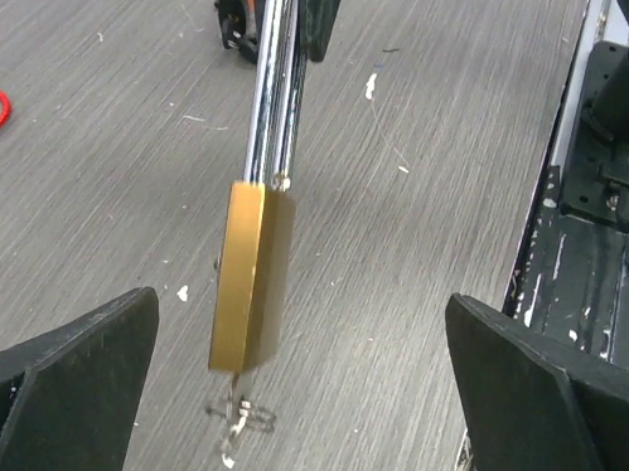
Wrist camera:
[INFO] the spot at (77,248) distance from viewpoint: 33 centimetres
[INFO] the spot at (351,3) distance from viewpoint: 48 centimetres
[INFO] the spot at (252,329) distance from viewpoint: 12 centimetres
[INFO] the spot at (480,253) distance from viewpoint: 34 centimetres
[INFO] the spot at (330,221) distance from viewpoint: 35 centimetres
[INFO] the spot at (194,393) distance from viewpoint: 28 centimetres
